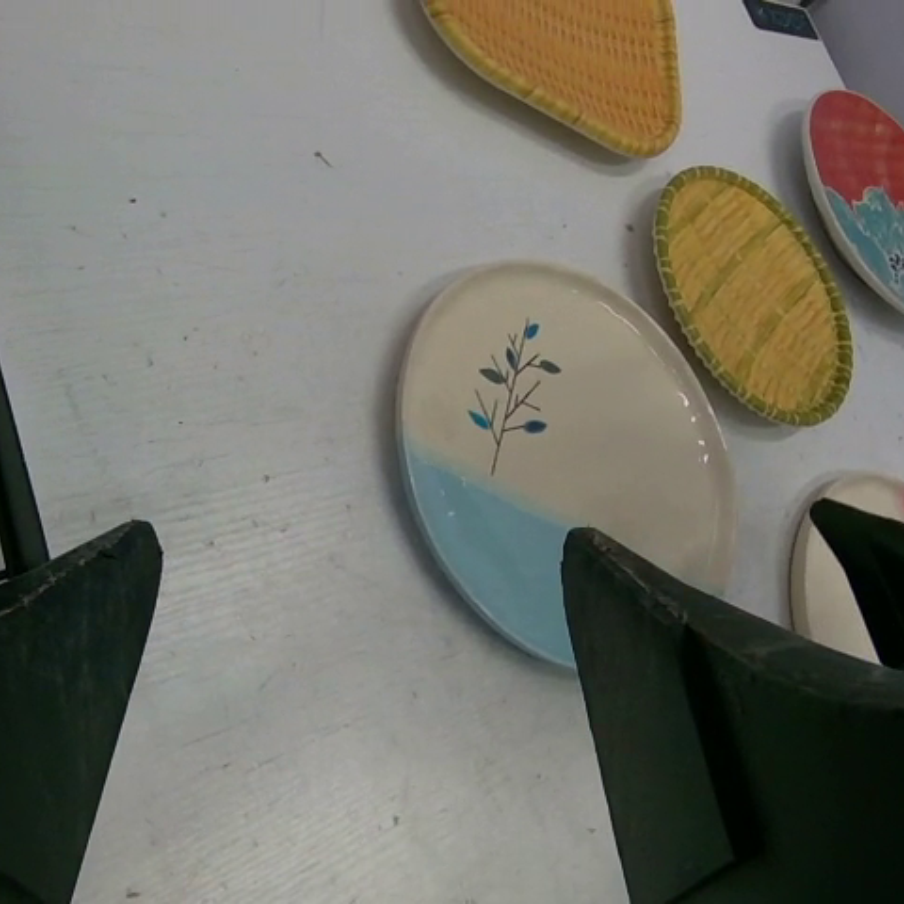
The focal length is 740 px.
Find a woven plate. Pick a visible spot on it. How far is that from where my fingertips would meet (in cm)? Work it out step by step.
Where the fingertips would meet: pixel (356, 542), depth ≈ 14.9 cm
Woven plate: pixel (756, 300), depth ≈ 47.9 cm
Forward = object depth - fingertip depth = 47.9 - 14.9 = 33.0 cm
Right of the fingertips ≈ 24.9 cm
Down from the fingertips ≈ -12.0 cm
Total distance = √(forward² + right² + down²) = √(33.0² + 24.9² + (-12.0)²) = 43.0 cm
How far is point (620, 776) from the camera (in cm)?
11.1
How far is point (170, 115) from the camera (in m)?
0.32
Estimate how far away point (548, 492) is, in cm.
34.8
